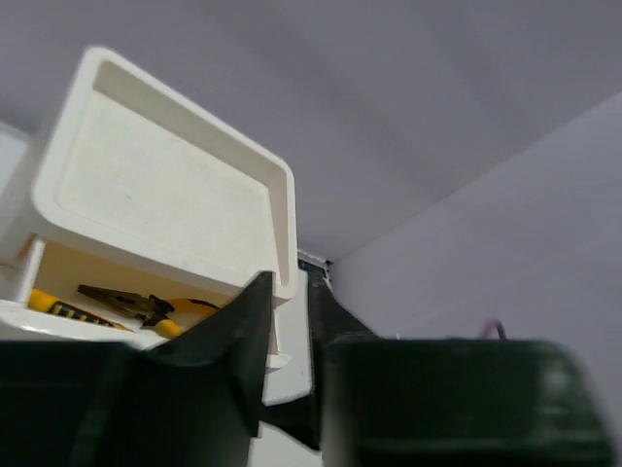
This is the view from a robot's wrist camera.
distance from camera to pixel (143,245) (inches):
12.1
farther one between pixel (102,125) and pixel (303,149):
pixel (303,149)
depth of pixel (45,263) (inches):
11.5
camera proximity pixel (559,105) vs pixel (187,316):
pixel (187,316)
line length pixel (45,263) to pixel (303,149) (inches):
19.0
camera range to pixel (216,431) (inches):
2.5
